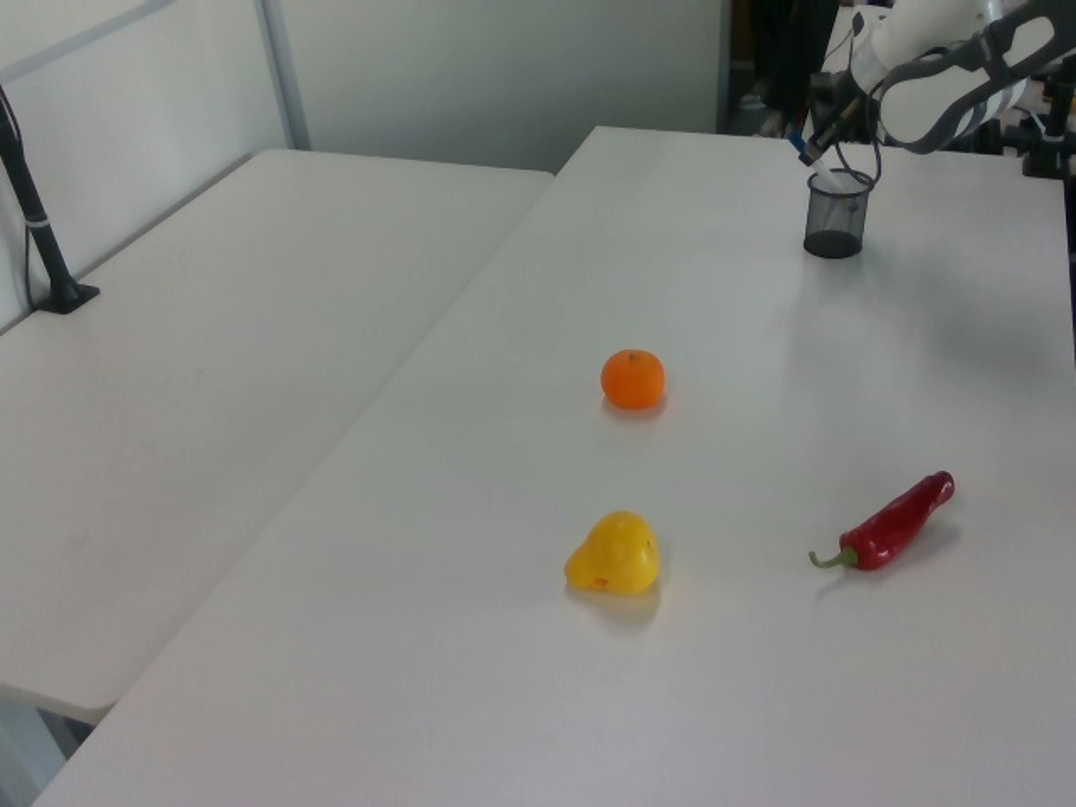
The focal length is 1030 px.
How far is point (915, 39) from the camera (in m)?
1.160
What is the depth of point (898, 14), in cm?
116.7
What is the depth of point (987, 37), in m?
1.020
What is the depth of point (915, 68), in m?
1.098
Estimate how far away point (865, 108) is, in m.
1.279
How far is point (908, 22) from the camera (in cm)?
115.5
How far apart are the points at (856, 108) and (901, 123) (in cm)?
18.0
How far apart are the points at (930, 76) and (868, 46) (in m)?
0.167
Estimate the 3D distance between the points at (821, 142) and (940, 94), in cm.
25.7
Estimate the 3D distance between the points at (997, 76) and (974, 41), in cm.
4.3
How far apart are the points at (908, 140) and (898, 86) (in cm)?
5.9
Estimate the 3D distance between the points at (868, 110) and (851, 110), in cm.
2.1
